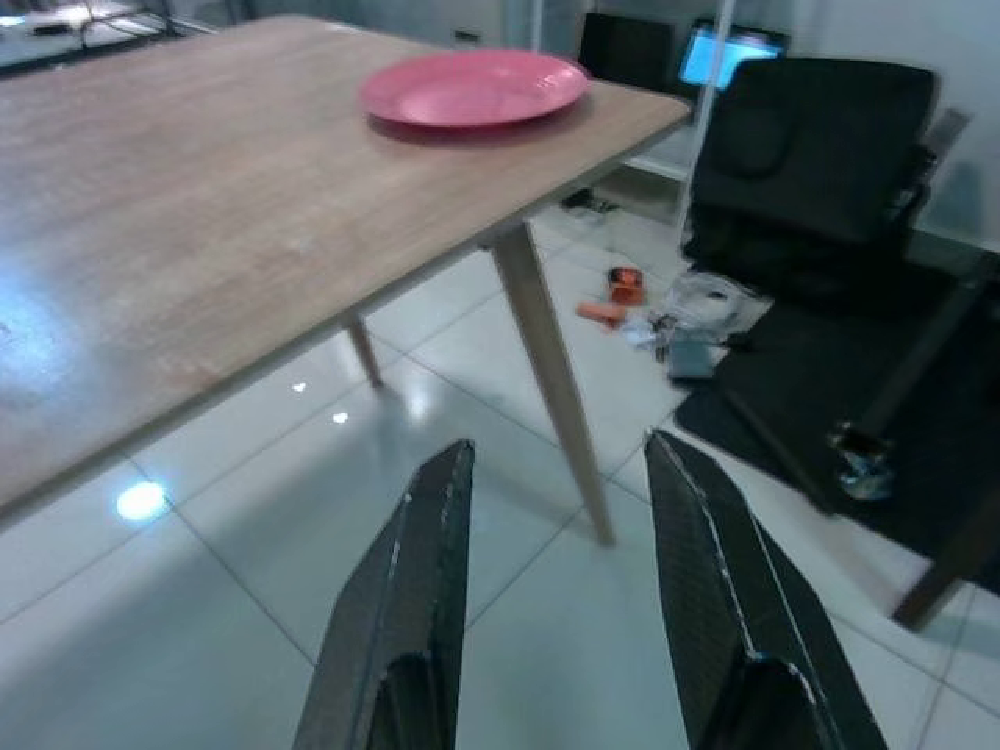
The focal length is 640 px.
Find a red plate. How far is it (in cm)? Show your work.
Position in the image: (485, 86)
Edge pixels: (361, 96), (589, 81)
Span in the image = sqrt((589 - 361)^2 + (96 - 81)^2) = 228 px
Physical span ≈ 21.9 cm
Depth = focal length * physical span / span in the image = 640 * 21.9 / 228 = 61.5 cm
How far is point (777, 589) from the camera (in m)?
0.071
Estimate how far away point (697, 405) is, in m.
1.182
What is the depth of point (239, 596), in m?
0.932
